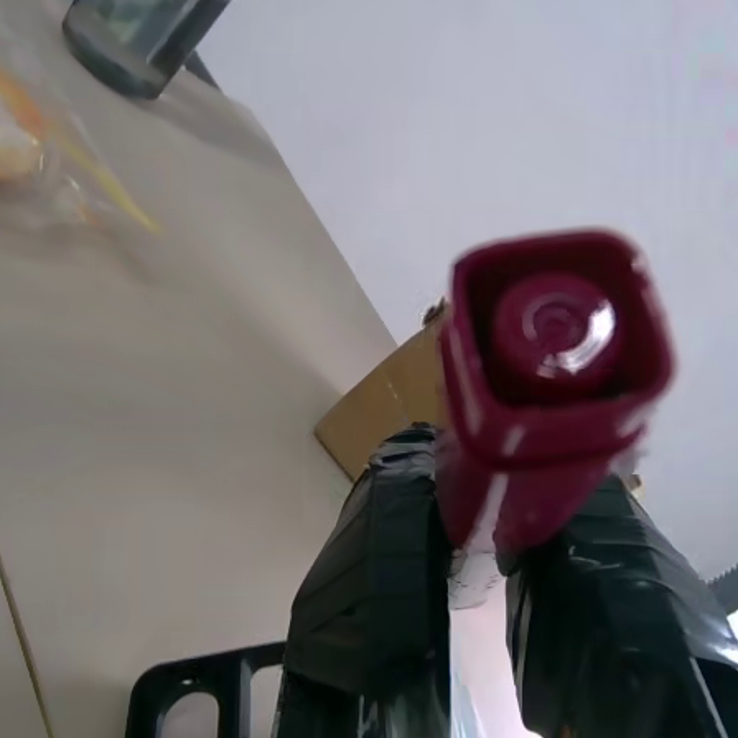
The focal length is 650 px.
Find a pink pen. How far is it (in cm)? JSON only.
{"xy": [552, 341], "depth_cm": 5.5}
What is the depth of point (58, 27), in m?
0.51
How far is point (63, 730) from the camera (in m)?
0.19
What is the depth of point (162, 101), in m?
0.58
